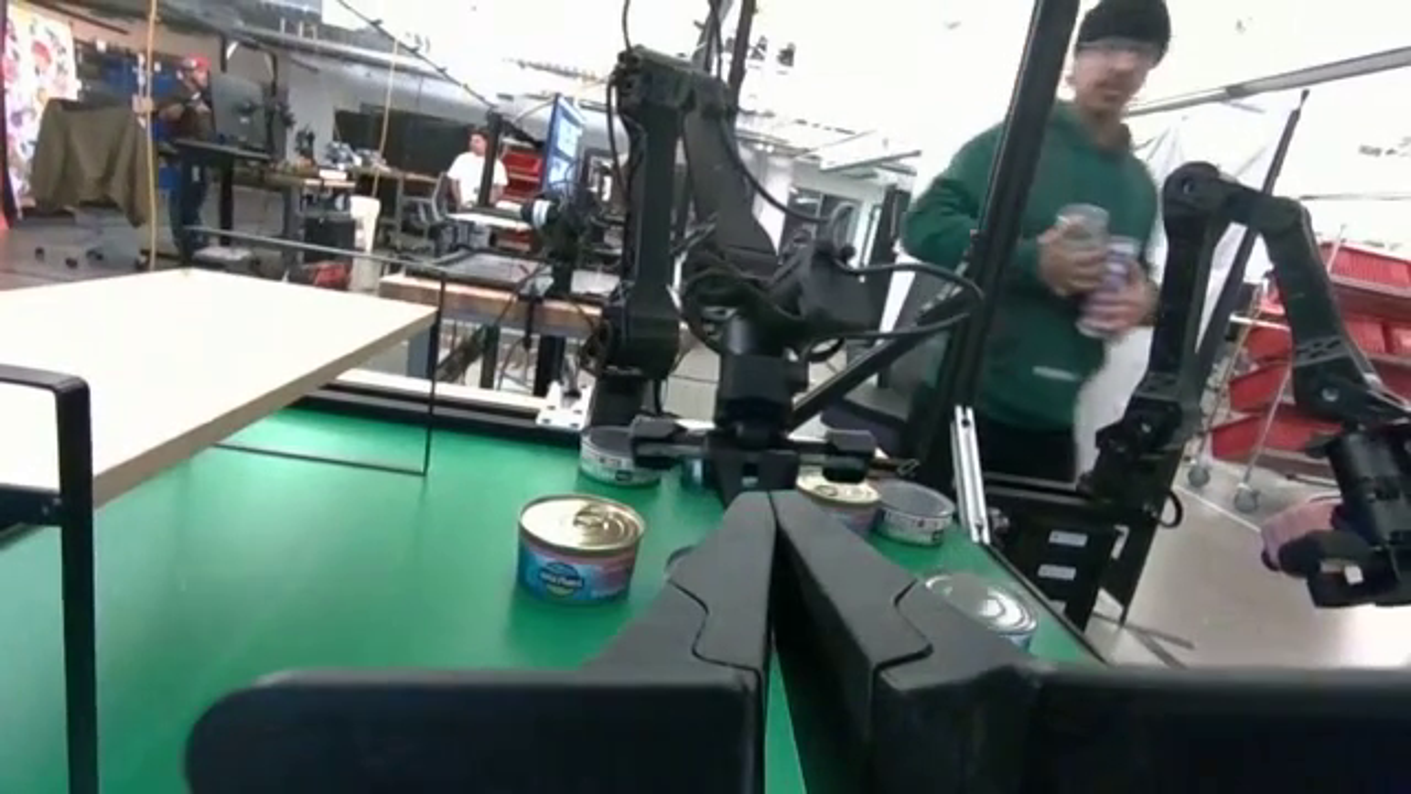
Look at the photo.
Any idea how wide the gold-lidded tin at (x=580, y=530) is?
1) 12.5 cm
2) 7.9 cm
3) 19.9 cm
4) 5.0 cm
2) 7.9 cm
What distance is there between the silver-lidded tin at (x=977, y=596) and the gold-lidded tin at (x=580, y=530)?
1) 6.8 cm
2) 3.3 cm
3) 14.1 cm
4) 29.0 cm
4) 29.0 cm
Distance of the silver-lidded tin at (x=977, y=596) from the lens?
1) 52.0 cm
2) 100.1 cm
1) 52.0 cm
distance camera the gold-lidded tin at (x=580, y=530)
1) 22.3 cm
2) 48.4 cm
2) 48.4 cm
